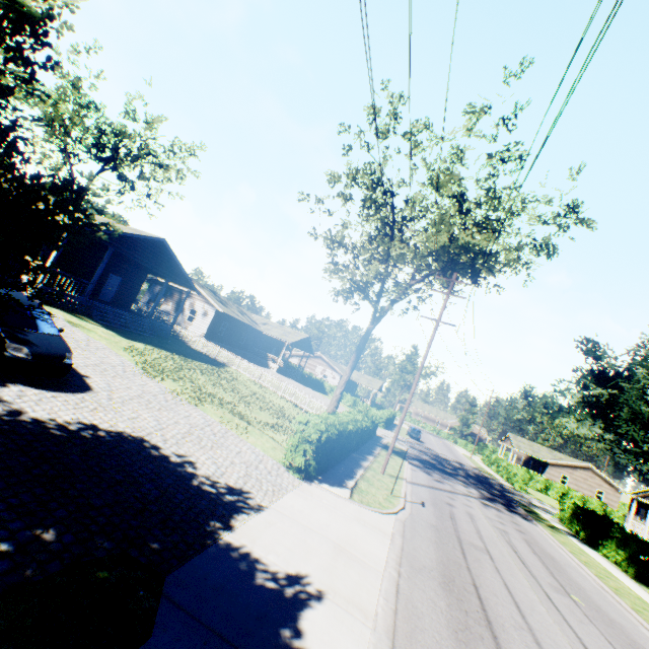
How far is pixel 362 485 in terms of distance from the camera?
1377cm

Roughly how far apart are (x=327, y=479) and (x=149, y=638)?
9175 millimetres

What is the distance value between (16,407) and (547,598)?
15872 millimetres

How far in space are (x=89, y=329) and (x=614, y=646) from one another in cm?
2330

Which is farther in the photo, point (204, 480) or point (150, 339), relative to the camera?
point (150, 339)

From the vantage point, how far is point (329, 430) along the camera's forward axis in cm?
1203

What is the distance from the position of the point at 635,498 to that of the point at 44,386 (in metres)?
50.0

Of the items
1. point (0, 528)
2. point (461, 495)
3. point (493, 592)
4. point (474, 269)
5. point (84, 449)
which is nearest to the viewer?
point (0, 528)

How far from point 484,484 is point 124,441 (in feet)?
105

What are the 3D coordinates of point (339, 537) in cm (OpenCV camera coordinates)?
(38, 557, 846)

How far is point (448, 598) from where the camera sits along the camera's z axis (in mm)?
7832

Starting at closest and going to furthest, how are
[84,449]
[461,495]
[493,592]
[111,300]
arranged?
[84,449]
[493,592]
[461,495]
[111,300]

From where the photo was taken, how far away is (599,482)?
51875mm

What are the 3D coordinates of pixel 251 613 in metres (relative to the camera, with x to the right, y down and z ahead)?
(-1.12, 4.45, 5.00)

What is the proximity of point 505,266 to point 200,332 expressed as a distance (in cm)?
2955

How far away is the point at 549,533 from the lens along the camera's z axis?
19797mm

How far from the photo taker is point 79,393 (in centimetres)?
948

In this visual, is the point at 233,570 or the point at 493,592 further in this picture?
the point at 493,592

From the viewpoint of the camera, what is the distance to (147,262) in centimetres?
2233

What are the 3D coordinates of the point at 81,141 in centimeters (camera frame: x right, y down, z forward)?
(-2818, -2124, 3766)

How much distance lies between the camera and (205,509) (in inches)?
284

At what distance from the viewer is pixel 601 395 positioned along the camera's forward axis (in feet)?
64.0

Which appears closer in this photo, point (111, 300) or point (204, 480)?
point (204, 480)
